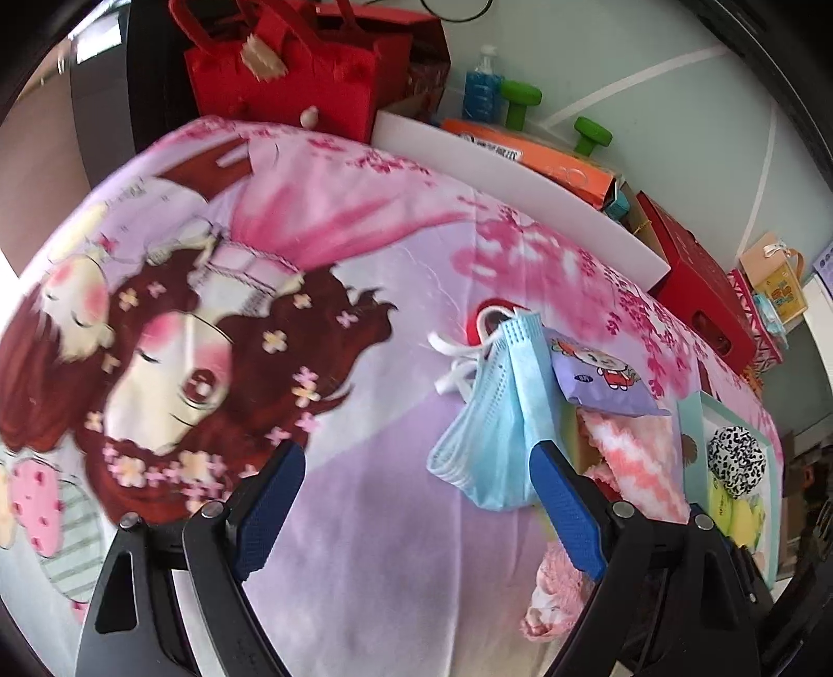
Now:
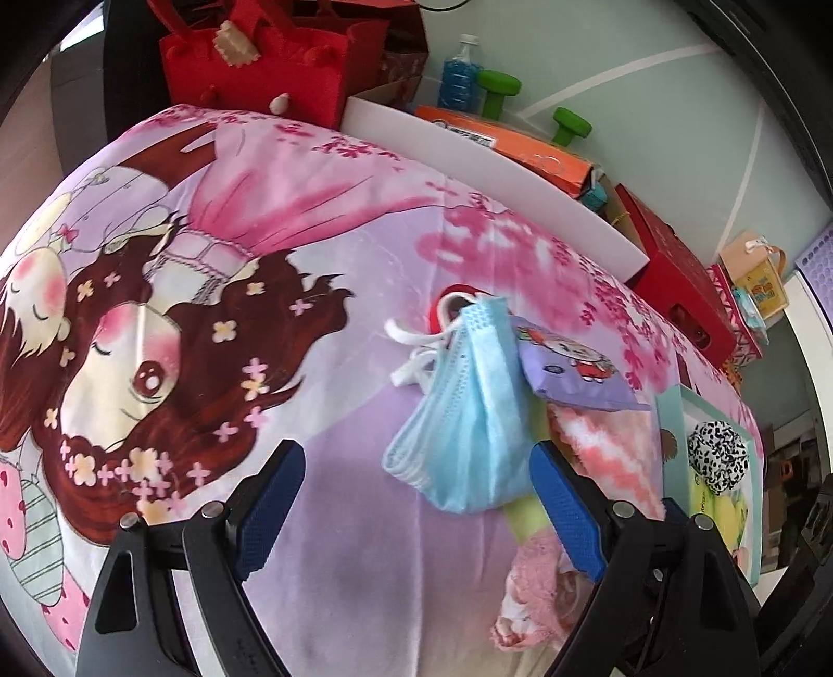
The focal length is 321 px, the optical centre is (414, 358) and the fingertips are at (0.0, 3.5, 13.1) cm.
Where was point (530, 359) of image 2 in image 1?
[562, 368]
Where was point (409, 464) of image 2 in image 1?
[453, 465]
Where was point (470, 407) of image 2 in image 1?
[508, 413]
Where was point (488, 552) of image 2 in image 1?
[520, 548]
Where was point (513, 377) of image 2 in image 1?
[547, 385]
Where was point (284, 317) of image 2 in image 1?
[332, 328]
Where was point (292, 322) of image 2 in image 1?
[340, 334]
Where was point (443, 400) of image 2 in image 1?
[483, 406]
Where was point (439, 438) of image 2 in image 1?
[479, 441]
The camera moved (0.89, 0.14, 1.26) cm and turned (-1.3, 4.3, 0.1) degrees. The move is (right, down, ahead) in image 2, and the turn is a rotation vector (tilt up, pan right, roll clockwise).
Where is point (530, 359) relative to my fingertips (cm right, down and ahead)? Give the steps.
Same point in image 1: (562, 368)
Lens distortion: small
Corrected for the turn = (562, 368) rotated by (1.3, -4.3, -0.1) degrees = (534, 360)
Shift in x = 534 - 530 = 4 px, too small to triangulate
Estimated depth ≈ 12.1 cm
Right of the camera ≈ 4.6 cm
Down from the camera ≈ 0.0 cm
From the fingertips = (right, down, depth) - fingertips = (4.6, 0.0, 12.1) - (0.0, 3.5, 13.1) = (4.6, -3.5, -1.0) cm
Between the fingers? no
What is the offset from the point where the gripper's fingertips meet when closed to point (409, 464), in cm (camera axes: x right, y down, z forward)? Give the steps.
Same point in image 1: (453, 465)
Lens distortion: too large to triangulate
Estimated depth ≈ 12.3 cm
Right of the camera = (x - centre x) * depth / focal length = (409 - 414) * 12.3 / 321 = -0.2 cm
Down from the camera = (y - centre y) * depth / focal length = (464 - 358) * 12.3 / 321 = 4.1 cm
From the fingertips = (right, down, depth) - fingertips = (-0.2, 4.1, 12.3) - (0.0, 3.5, 13.1) = (-0.2, 0.6, -0.8) cm
Between the fingers? yes
